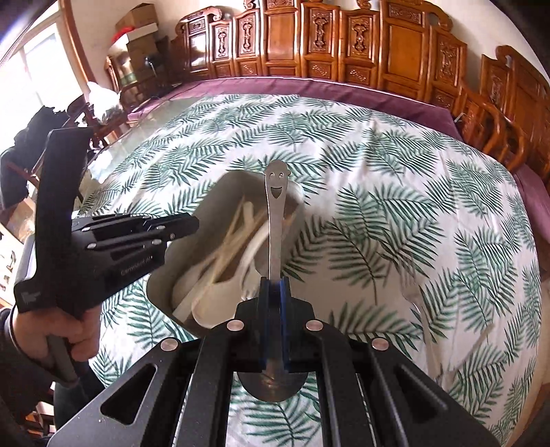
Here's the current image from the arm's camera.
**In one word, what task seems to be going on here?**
Sorting

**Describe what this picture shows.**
A black gripper holds a long utensil above a leaf-patterned tablecloth, near an oblong container of pale utensils, while a person's hand grips a black device at the left and carved wooden chairs stand behind.

**What is the depth value of the spot at pixel 243,138? I need it in millimeters. Leave out the unit.**
427

**Of the spot seen at 275,213 and the spot at pixel 325,194, which lies nearer to the camera?**
spot seen at 275,213

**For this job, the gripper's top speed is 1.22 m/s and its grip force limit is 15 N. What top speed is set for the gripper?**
1.22 m/s

**Please report the distance between the lens and the spot at pixel 336,276. I need it in millimeters. Leave out the unit.**
239

**Who is nearer to the camera, the spot at pixel 142,150 or the spot at pixel 240,152?**
spot at pixel 240,152

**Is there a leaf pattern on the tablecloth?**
Yes, the tablecloth is printed with green leaves.

